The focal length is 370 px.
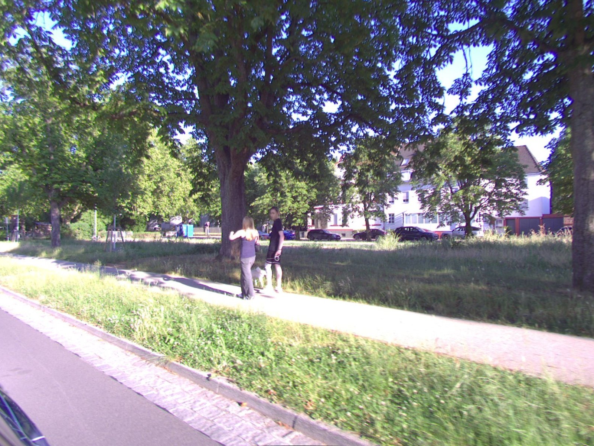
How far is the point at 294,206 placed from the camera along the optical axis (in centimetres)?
4022

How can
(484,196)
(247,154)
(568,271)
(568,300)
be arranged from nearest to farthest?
(568,300)
(568,271)
(247,154)
(484,196)

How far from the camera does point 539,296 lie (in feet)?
19.8

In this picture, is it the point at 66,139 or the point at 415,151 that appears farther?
the point at 66,139

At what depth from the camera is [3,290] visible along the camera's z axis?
10.2 metres

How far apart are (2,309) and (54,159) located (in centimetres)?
2083

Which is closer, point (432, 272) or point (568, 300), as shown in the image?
point (568, 300)

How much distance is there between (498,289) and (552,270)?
14.6 ft

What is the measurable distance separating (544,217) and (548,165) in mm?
20476

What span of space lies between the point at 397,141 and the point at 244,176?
5.36 m

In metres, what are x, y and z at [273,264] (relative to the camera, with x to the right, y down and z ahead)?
(-0.50, 0.85, 7.80)

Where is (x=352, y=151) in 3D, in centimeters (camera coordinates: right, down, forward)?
(232, -289, 1526)

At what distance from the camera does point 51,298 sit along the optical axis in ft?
26.2

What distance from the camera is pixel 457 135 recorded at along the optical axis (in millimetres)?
9596

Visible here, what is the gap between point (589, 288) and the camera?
6.04 meters

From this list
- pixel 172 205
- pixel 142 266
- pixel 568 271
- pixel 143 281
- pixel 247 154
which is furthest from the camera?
pixel 172 205

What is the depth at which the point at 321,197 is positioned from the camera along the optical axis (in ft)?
135

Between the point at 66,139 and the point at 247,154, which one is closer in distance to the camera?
the point at 247,154

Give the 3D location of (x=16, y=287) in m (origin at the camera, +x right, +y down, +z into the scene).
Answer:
(-7.77, 1.73, 10.36)

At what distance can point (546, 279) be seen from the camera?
7.62 meters

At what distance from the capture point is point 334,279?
882cm

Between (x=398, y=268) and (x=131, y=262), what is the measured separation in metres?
11.3

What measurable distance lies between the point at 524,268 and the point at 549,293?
4606 millimetres
